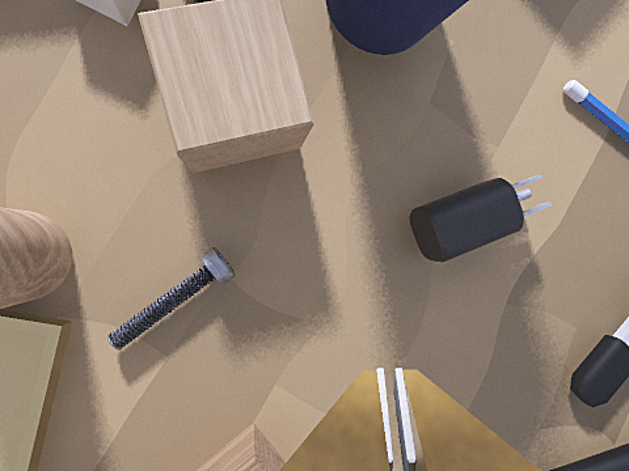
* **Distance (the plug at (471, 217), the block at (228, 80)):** 10.7 cm.
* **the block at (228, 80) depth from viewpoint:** 16.1 cm.
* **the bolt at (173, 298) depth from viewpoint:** 19.4 cm.
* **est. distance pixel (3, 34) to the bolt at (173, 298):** 12.5 cm.
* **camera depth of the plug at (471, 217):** 19.1 cm.
